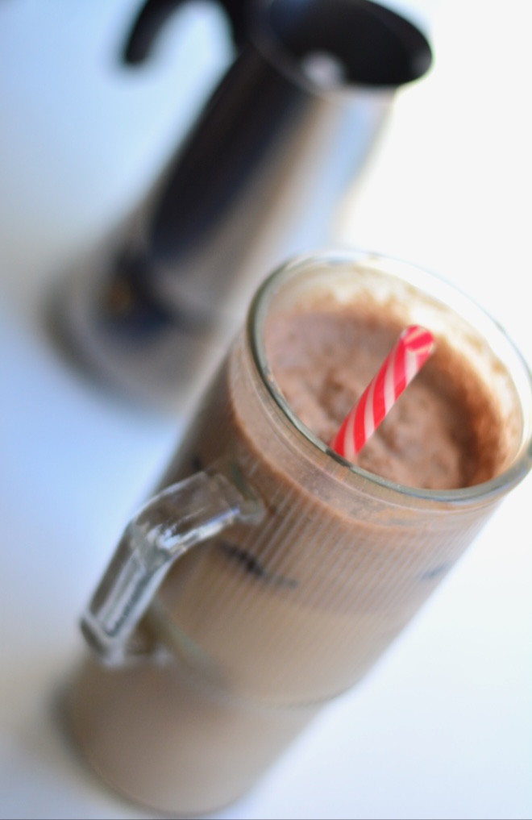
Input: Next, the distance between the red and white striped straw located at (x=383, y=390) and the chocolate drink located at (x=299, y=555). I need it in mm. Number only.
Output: 50
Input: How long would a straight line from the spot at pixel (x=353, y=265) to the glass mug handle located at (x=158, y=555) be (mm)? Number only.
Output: 112
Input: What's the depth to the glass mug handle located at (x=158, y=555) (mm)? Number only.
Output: 383
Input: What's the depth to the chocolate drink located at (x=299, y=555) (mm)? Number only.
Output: 383
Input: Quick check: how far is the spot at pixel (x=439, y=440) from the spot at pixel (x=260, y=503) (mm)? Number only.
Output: 63
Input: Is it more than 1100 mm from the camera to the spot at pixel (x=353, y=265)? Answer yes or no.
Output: no
